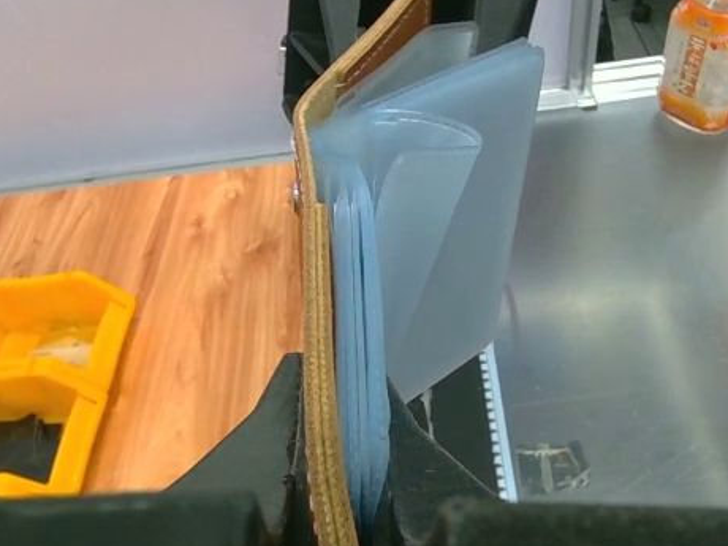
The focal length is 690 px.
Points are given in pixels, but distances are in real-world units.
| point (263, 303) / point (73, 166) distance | 47.0 centimetres. |
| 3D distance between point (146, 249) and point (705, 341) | 63.1 centimetres. |
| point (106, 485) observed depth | 63.3 centimetres. |
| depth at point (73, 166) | 103.0 centimetres. |
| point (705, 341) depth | 64.3 centimetres. |
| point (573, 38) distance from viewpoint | 87.7 centimetres. |
